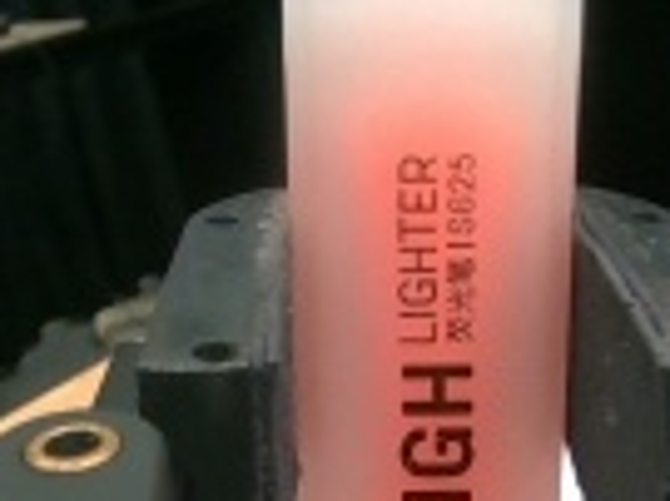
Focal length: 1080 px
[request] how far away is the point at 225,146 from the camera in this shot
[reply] Approximately 1.52 m.
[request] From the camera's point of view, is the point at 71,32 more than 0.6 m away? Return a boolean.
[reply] True
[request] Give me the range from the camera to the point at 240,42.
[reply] Approximately 1.47 m.
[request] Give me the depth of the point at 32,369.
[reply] Approximately 2.25 m.
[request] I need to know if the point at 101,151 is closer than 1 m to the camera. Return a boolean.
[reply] False
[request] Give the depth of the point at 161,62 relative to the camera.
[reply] Approximately 1.49 m.
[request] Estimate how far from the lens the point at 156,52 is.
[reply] Approximately 1.49 m.
